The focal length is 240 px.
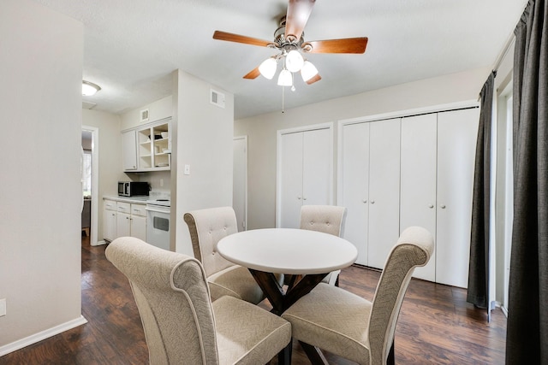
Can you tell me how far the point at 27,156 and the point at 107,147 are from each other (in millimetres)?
2967

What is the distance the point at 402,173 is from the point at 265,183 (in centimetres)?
215

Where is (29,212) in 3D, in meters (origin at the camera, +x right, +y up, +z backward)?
(-1.62, -0.20, -1.61)

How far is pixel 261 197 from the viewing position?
4285 millimetres

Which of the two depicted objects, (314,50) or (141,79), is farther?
(141,79)

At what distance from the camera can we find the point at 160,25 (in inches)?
72.4

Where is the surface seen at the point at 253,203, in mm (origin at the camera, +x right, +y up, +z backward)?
(-363, -386, -4391)

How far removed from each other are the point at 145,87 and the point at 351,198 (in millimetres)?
3051

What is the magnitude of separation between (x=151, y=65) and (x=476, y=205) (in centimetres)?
338

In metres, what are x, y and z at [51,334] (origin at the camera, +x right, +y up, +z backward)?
(-1.56, -1.07, -1.71)

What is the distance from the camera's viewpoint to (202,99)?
2822 mm

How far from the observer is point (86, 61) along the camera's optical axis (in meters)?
2.42

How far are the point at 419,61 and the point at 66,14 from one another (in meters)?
2.95

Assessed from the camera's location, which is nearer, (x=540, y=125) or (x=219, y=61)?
(x=540, y=125)

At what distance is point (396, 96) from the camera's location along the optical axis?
295cm

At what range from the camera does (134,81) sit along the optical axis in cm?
289

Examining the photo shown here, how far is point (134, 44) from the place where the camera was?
2111mm

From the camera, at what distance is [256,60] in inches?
92.6

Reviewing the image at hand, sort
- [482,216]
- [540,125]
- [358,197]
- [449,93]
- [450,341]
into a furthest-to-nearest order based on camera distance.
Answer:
[358,197] > [449,93] > [482,216] > [450,341] > [540,125]

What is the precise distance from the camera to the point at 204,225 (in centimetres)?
185

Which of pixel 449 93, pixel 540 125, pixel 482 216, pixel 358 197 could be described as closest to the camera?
pixel 540 125

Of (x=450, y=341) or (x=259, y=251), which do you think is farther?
(x=450, y=341)

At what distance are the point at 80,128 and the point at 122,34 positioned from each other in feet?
2.73
